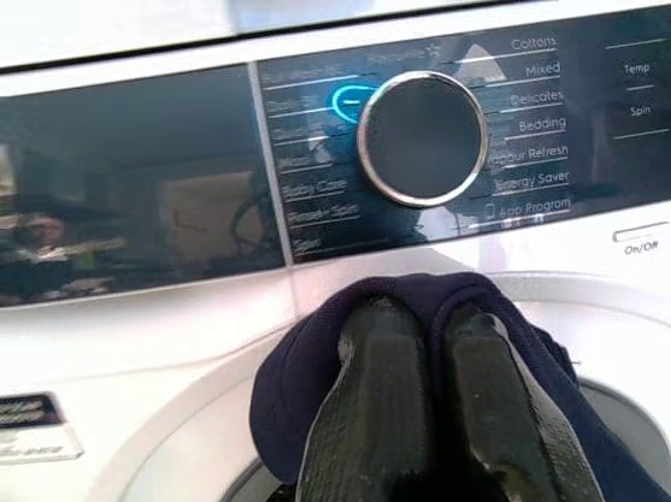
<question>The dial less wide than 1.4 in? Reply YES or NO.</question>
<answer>NO</answer>
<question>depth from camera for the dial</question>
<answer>8.0 in</answer>
